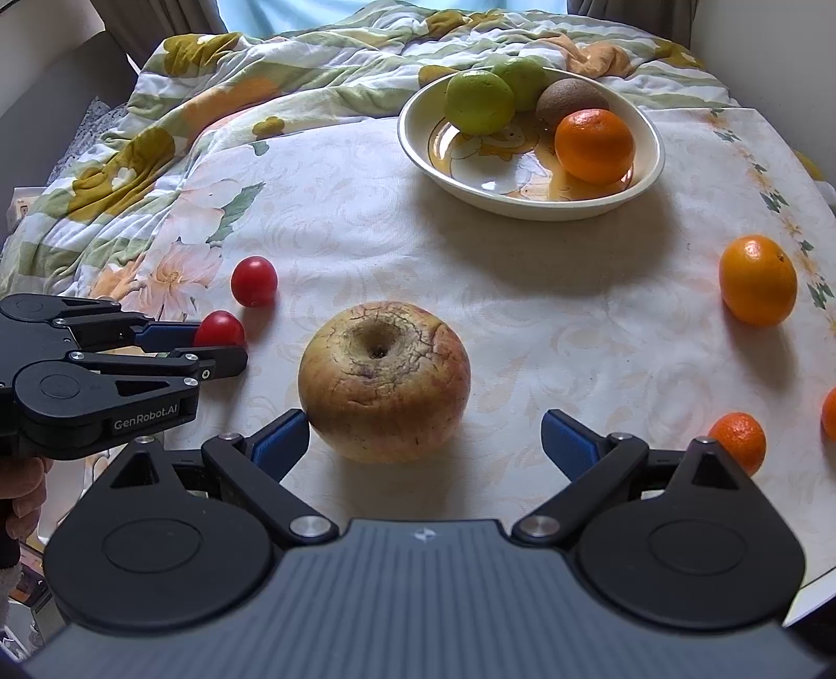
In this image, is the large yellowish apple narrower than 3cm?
nope
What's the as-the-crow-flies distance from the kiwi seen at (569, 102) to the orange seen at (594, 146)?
about 6.1cm
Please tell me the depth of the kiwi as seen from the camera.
about 24.1cm
